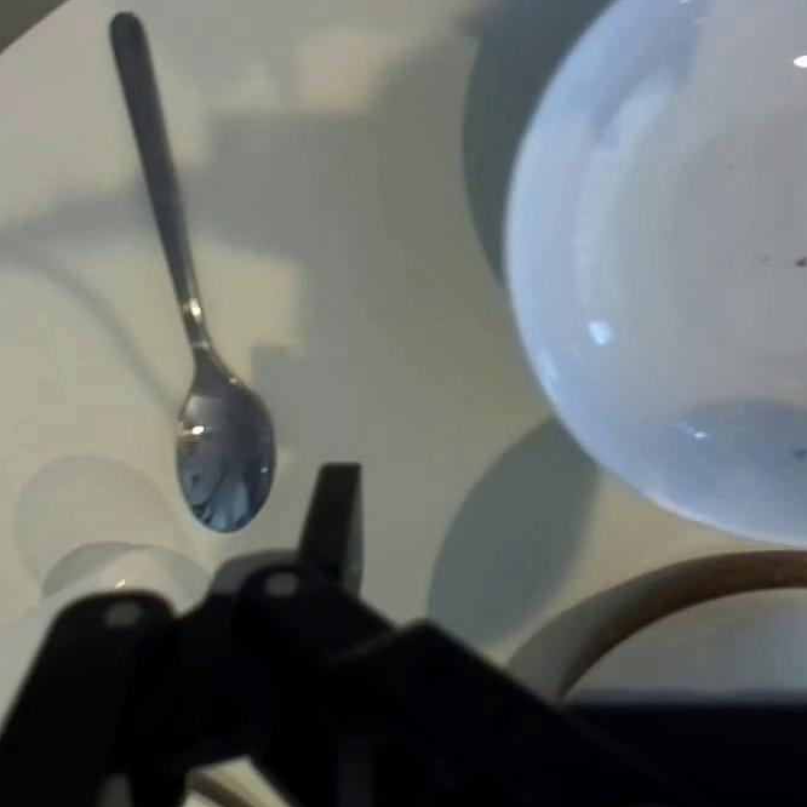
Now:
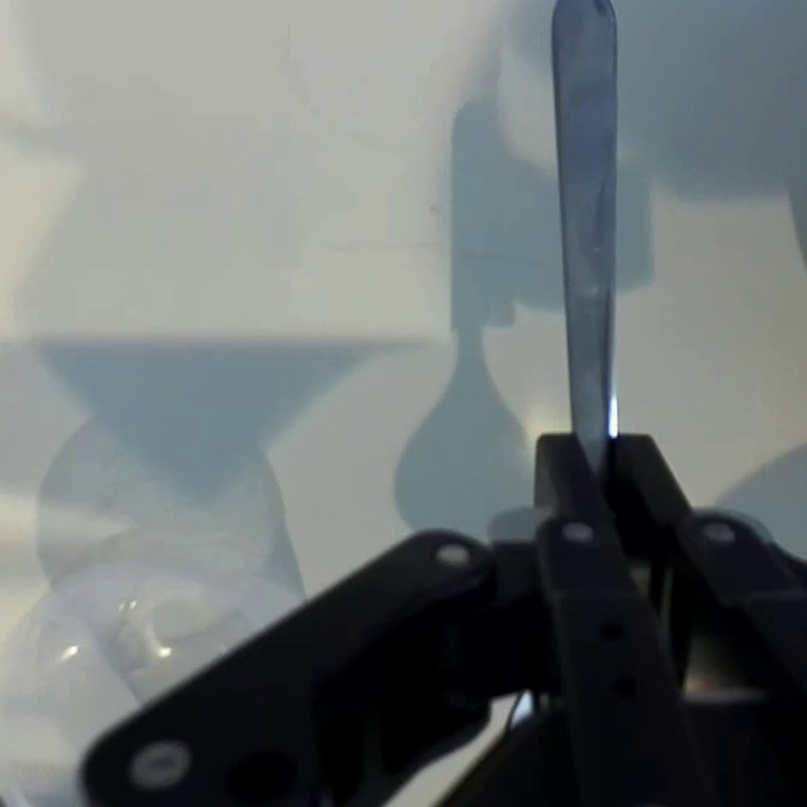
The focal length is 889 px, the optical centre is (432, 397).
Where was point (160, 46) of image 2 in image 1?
out of view
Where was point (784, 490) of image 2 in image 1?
[524, 463]
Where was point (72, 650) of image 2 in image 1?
hidden
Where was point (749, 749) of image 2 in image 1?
on the gripper
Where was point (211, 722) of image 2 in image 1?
on the gripper
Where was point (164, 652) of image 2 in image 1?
hidden
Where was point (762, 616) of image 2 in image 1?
on the gripper
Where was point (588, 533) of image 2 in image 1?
on the gripper
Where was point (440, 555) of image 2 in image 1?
on the gripper
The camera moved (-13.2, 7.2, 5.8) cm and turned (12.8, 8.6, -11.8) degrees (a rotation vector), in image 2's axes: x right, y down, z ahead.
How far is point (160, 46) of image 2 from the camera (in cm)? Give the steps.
Same point in image 1: out of view, so can't triangulate
Depth by eye ~ 26.1 cm
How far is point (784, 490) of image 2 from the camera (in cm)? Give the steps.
Same point in image 1: (524, 463)
Lens distortion: small
With the camera's turn undone = (524, 463) rotated by (-12.8, -8.6, 11.8) degrees = (355, 672)
Disparity in x = 355 - 784 = -429 px
Pixels from centre = 355 - 432 = -77 px
Depth = (focal length * move right - pixels from centre * move ahead) / disparity = (889 * (-13.2) - (-77) * 5.8) / (-429) = (-11734.8 - (-446.6)) / (-429) = -11288.2 / (-429) = 26.3 cm
